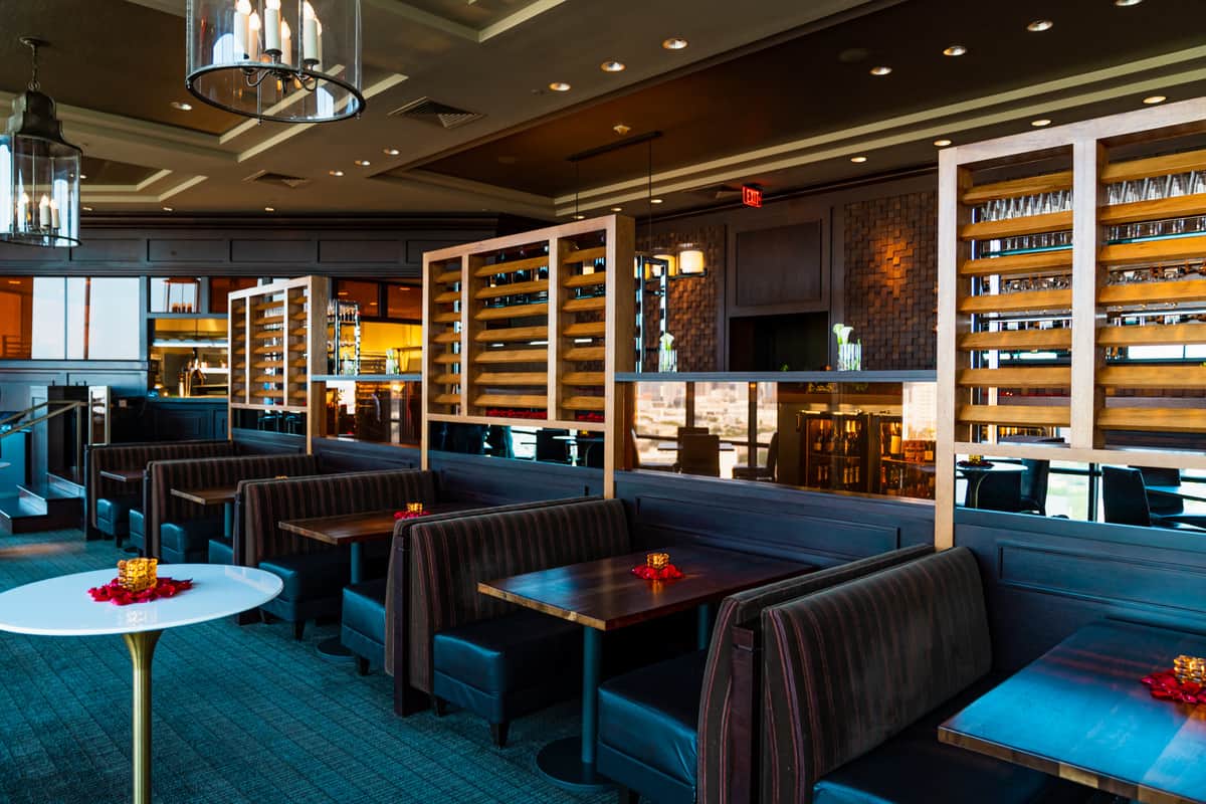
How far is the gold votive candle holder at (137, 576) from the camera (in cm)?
250.4
